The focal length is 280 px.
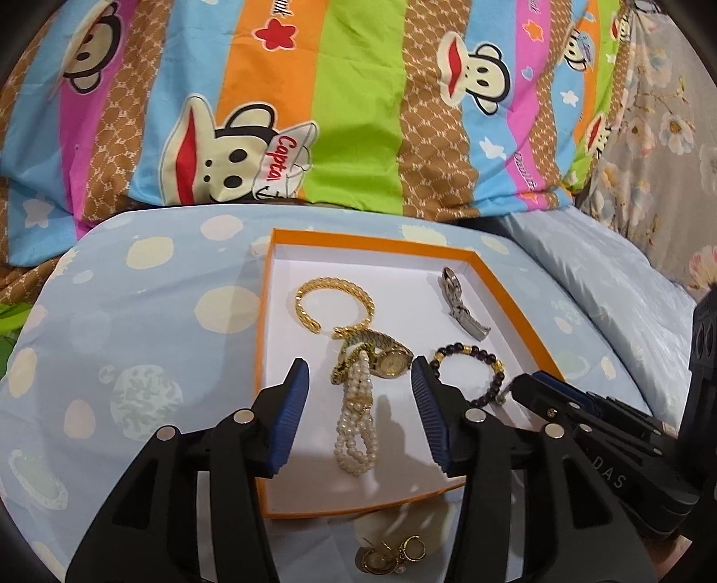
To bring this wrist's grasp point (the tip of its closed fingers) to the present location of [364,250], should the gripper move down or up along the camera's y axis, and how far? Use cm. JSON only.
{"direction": "up", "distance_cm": 7.1}

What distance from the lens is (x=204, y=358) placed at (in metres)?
0.149

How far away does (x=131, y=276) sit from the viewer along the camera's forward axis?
0.177 m

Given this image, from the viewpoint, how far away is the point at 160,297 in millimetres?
172

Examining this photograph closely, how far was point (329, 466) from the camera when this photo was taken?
4.75 inches

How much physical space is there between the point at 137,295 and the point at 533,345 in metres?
0.321

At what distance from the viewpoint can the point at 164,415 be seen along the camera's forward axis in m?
0.114

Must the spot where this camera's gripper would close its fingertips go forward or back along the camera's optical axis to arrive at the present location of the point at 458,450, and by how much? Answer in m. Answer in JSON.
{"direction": "back", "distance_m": 0.065}

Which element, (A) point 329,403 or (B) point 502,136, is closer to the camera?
(A) point 329,403

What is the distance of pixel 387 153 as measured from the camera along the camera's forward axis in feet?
1.256

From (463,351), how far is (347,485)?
13.1 cm

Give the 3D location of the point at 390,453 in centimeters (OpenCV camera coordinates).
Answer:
(1.7, 8.9, 13.3)

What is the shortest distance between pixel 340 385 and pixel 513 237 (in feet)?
1.381

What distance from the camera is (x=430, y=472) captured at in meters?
0.127

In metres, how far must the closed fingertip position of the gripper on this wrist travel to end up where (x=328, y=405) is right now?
0.039

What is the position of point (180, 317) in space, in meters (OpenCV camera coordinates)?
(-0.126, 0.018, 0.165)

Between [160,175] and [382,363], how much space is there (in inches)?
13.83

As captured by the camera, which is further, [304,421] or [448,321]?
[448,321]

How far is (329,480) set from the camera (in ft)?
0.377

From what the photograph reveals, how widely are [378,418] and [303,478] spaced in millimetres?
56

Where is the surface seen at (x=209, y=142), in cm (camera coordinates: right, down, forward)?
(-18.5, -18.6, 27.1)

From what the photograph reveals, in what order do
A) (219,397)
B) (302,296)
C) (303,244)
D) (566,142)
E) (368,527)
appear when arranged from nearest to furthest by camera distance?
(368,527)
(219,397)
(302,296)
(303,244)
(566,142)

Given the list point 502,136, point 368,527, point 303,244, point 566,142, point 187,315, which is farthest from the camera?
point 566,142

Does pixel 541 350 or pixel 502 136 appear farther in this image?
pixel 502 136

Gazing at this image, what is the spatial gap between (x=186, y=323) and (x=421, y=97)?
0.478 m

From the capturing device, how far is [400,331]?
0.673ft

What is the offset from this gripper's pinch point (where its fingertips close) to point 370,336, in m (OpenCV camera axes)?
(0.008, -0.005, 0.048)
